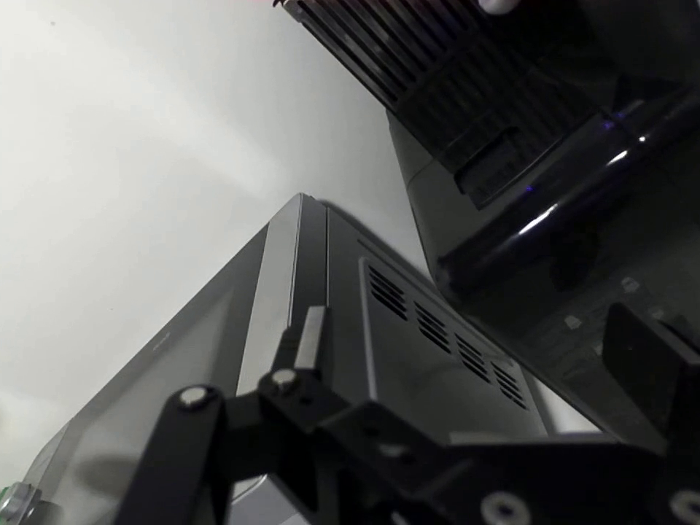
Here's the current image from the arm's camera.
What's the depth to the spot at pixel (491, 380)?
A. 15.9 inches B. 33.0 inches

A

Find the distance between the spot at pixel (453, 347) and the camera.
A. 7.6 inches B. 15.4 inches C. 31.1 inches D. 62.9 inches

B

Of the two, the spot at pixel (529, 246) and the spot at pixel (408, 411), which one is farther back?
A. the spot at pixel (408, 411) B. the spot at pixel (529, 246)

A

